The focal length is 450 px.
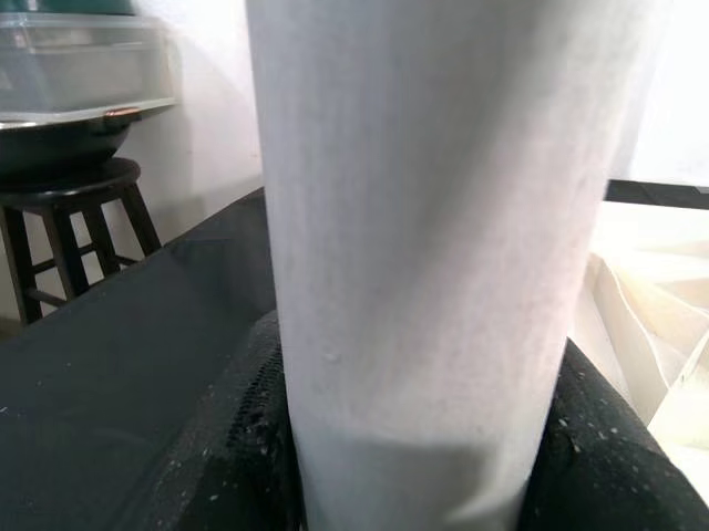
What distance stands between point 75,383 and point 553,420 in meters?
0.33

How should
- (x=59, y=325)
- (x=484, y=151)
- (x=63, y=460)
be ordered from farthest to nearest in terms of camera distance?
(x=59, y=325), (x=63, y=460), (x=484, y=151)

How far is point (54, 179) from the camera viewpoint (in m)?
0.83

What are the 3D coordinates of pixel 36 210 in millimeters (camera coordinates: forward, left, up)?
(810, 584, 93)

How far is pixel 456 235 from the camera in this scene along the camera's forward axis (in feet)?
0.17

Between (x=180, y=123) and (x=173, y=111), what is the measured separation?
2.9 centimetres

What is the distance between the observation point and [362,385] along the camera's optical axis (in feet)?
0.18

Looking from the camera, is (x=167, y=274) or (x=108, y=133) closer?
(x=167, y=274)

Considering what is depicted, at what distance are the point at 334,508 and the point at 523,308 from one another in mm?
39

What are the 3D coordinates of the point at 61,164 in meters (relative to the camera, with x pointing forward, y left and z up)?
(0.817, 0.542, 0.180)

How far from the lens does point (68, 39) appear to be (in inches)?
28.96

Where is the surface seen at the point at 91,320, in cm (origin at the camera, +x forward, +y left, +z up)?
(36.1, 21.5, -4.8)

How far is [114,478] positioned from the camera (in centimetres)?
24.0

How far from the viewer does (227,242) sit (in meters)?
0.48

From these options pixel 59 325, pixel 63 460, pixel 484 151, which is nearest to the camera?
pixel 484 151

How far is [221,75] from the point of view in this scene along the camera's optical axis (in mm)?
917

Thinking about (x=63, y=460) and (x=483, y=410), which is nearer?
(x=483, y=410)

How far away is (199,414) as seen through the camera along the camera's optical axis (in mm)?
63

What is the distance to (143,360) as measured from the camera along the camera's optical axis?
32.0cm

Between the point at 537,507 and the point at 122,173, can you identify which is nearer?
the point at 537,507

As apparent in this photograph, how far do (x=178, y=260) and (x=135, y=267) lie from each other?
0.133ft
